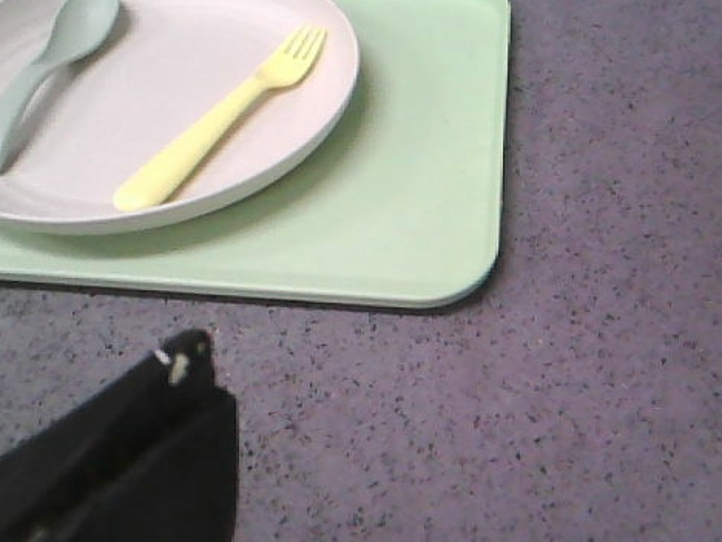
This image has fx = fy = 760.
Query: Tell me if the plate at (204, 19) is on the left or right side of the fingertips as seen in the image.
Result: Left.
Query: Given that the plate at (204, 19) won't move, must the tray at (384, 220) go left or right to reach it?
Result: Left.
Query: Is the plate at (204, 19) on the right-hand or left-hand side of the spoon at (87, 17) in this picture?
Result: Right.
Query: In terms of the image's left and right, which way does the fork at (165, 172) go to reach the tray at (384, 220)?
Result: Right.
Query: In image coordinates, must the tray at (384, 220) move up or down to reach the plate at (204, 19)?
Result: Up.
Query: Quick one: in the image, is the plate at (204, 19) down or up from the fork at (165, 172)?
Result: Up.
